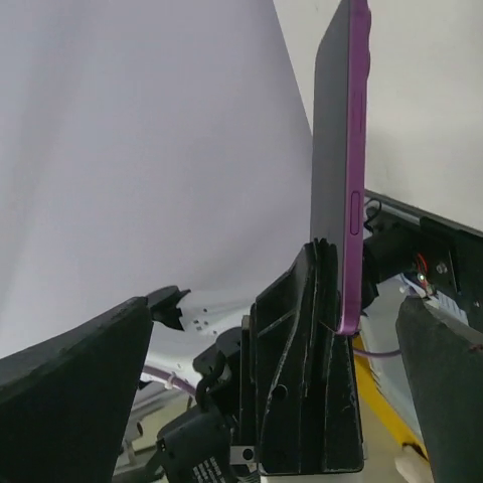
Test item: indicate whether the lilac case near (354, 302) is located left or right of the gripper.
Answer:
right
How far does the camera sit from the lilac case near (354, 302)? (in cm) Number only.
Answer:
18.7
